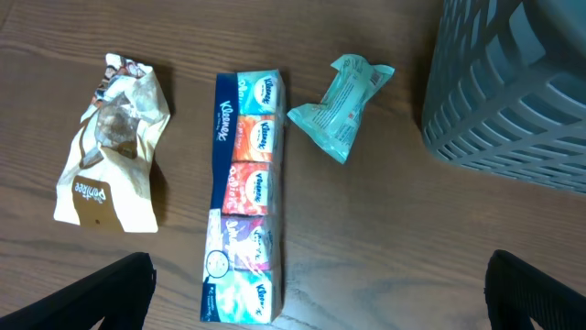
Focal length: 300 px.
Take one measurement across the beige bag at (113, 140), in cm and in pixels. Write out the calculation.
Actual size ≈ 22.4 cm
Endpoints: (104, 228), (123, 58)
Size in pixels = √((123 - 104)² + (228 - 58)²) = 171 px
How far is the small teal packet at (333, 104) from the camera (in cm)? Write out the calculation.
Actual size ≈ 11.0 cm
Endpoints: (314, 140), (360, 56)
Size in pixels = √((360 - 314)² + (140 - 56)²) = 96 px
Depth = focal length · actual size / size in pixels = 300 · 11.0 / 96 = 34.4 cm
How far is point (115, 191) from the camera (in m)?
0.332
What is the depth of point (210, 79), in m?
0.399
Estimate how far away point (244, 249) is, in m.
0.295
